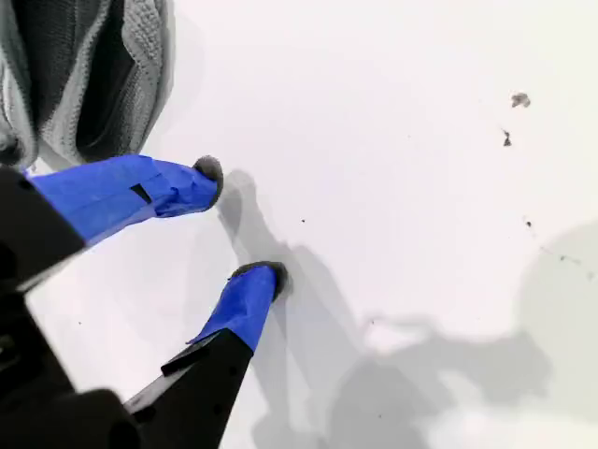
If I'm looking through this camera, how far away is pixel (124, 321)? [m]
Roughly 0.176 meters.
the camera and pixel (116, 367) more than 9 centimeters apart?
Yes.
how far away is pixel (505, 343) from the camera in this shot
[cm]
Roughly 9.5 centimeters.
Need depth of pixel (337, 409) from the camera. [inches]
Roughly 4.9 inches.
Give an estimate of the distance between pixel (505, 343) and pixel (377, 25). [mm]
Roughly 79 millimeters.
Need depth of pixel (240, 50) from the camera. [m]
Roughly 0.125 meters.
